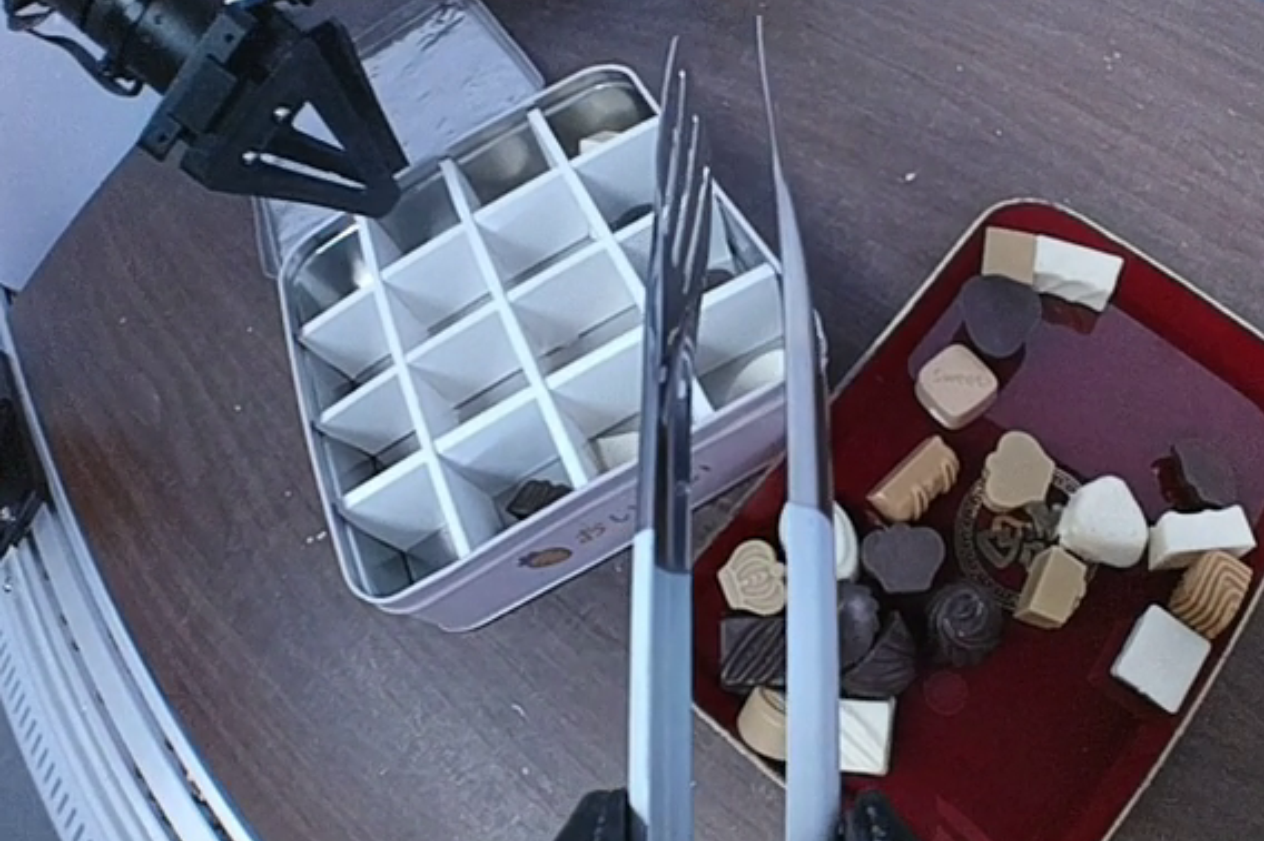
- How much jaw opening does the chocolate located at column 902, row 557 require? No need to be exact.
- Side to side, the width of the chocolate located at column 902, row 557 is about 0.03 metres.
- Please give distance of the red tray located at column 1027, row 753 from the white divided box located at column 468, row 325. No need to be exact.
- In the real scene, the red tray located at column 1027, row 753 and the white divided box located at column 468, row 325 are separated by 0.25 metres, point to point.
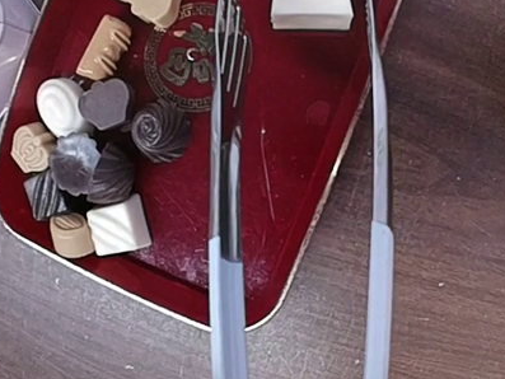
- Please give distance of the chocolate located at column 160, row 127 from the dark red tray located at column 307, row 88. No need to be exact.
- In the real scene, the chocolate located at column 160, row 127 and the dark red tray located at column 307, row 88 are separated by 0.07 metres, point to point.
